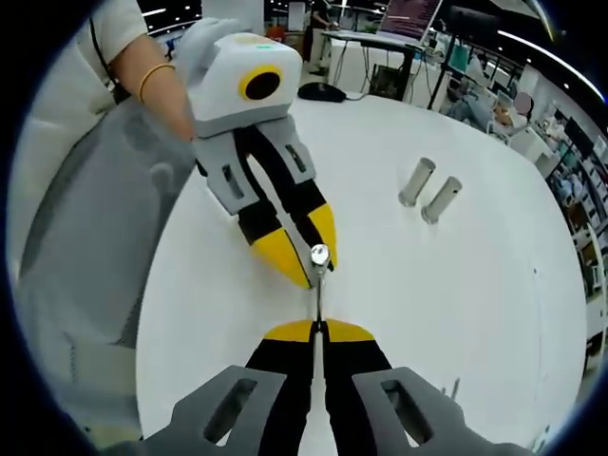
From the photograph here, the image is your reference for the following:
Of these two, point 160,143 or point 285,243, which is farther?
point 160,143

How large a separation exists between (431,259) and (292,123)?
0.641 feet

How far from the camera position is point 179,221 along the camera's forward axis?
203mm

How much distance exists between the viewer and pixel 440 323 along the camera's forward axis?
158 millimetres

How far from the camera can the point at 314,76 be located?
99.38 inches

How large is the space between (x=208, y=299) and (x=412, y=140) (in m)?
0.400

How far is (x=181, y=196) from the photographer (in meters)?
0.223

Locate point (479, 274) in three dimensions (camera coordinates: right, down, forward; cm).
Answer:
(20.7, 5.2, 18.6)

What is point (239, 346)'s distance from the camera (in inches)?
5.66

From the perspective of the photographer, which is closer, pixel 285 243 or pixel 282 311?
pixel 285 243

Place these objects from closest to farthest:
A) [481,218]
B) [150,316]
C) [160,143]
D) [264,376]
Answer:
[264,376] < [150,316] < [160,143] < [481,218]

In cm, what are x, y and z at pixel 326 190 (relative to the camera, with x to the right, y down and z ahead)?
(1.5, -4.9, 23.5)

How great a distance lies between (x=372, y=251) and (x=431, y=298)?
81 millimetres

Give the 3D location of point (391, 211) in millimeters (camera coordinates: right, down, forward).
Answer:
(92, -25, 225)

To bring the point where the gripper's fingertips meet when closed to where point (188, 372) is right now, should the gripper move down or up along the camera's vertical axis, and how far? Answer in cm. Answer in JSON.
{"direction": "down", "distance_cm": 6.6}

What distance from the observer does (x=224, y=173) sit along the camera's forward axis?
0.388 feet

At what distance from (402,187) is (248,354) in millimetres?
260

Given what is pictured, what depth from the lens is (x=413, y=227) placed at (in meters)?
0.215

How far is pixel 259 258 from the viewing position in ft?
0.612

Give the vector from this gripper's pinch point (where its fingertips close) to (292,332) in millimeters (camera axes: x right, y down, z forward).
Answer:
(-15, -13, -36)

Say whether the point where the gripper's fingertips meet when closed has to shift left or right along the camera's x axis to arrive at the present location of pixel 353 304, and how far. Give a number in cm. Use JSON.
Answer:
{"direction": "right", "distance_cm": 3.1}

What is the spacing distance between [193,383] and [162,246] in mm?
151

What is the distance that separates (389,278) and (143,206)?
31.7cm

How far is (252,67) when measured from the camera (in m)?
0.076

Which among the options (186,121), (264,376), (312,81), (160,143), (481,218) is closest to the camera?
(264,376)

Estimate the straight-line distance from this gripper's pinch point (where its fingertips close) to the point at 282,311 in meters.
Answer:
0.049

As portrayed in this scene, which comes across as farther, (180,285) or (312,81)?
(312,81)
